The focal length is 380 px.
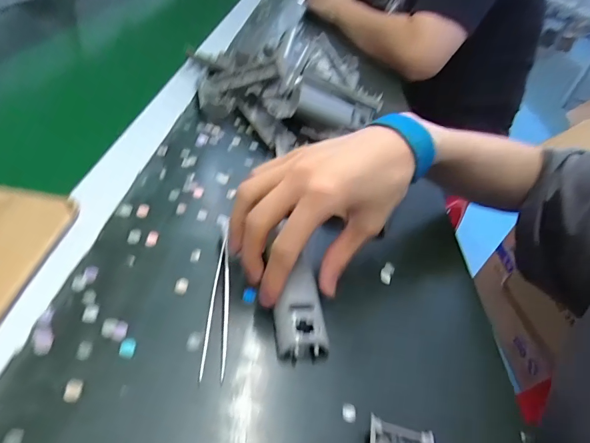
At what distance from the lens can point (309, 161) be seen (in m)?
0.251

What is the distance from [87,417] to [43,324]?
6.4 centimetres

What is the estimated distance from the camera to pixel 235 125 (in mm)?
444

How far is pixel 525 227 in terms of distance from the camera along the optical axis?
0.361 meters

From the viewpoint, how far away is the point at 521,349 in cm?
113.3

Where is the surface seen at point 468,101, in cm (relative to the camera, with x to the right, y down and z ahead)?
(37.3, -25.8, 82.8)

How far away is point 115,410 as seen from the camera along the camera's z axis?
20.0 cm

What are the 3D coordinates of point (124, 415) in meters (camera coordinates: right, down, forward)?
(-0.088, 0.100, 0.199)

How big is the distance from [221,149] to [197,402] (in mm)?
263

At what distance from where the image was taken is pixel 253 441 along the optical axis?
201 millimetres

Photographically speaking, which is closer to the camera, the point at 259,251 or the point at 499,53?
the point at 259,251

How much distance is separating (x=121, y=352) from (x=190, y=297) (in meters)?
0.053

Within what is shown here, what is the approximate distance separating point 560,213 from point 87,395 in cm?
37.2

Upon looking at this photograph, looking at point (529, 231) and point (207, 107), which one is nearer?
point (529, 231)

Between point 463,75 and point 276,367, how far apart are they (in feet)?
2.314

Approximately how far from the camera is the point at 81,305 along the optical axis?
0.786ft

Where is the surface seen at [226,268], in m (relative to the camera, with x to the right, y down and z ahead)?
(-0.048, 0.033, 0.267)

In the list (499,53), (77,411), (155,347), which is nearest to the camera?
(77,411)

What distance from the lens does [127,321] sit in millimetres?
237

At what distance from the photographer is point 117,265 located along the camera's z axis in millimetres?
266

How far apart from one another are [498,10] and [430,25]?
116 mm

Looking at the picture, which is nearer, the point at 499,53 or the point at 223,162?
the point at 223,162

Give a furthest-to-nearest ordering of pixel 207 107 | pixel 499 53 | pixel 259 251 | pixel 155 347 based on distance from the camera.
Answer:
pixel 499 53, pixel 207 107, pixel 259 251, pixel 155 347
